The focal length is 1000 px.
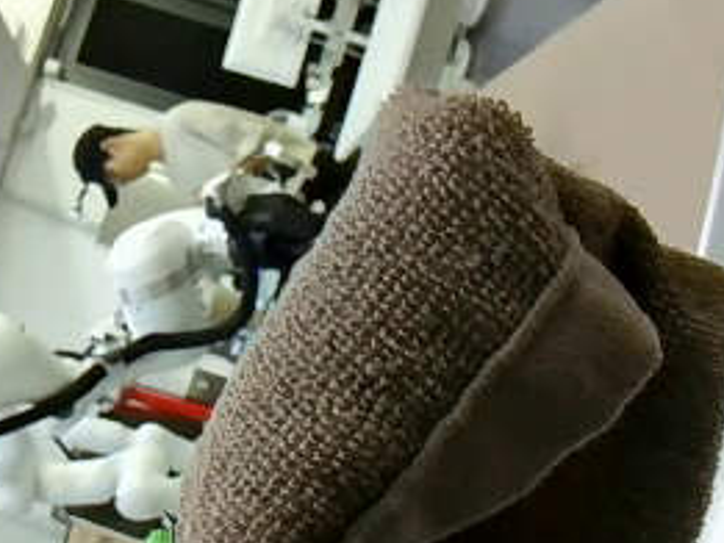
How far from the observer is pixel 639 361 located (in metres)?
0.127

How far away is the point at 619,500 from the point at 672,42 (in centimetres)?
58.6

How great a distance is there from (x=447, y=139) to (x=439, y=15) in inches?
76.96

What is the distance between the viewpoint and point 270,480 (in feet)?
0.367

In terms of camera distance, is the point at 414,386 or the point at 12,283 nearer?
the point at 414,386

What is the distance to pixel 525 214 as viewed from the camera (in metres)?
0.117

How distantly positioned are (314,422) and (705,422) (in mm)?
66

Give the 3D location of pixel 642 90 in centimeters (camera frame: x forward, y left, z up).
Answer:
(70.4, -20.3, 12.8)

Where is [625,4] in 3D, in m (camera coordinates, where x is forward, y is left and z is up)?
(0.790, -0.218, 0.214)

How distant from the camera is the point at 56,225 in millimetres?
5384

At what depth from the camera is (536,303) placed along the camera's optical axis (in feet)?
0.383

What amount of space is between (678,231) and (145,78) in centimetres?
521.0

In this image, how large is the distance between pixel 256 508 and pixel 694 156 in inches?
21.32

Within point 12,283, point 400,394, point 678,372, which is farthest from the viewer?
point 12,283

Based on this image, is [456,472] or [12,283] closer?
[456,472]

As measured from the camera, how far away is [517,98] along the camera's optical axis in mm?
1027

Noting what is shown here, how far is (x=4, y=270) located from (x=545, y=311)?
18.286 ft

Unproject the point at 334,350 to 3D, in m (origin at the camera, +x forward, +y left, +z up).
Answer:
(0.115, 0.003, -0.009)

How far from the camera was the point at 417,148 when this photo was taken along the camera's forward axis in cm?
11.7

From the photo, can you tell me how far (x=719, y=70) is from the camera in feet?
1.932

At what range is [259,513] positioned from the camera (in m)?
0.111

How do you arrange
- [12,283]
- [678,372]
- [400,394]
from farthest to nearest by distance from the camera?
[12,283] > [678,372] > [400,394]

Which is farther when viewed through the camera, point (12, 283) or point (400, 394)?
point (12, 283)
